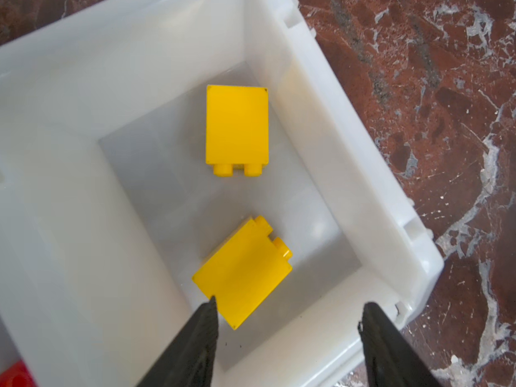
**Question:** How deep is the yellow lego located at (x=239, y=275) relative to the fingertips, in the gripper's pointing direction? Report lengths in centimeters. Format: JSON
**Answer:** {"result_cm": 3.8}

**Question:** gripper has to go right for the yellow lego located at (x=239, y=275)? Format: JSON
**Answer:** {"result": false}

